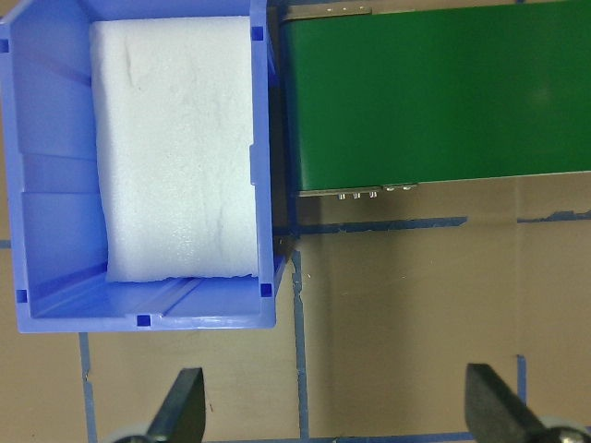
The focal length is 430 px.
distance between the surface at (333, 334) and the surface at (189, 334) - 15.6 cm
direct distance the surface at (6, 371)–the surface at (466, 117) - 54.7 cm
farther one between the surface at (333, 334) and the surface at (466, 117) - the surface at (333, 334)
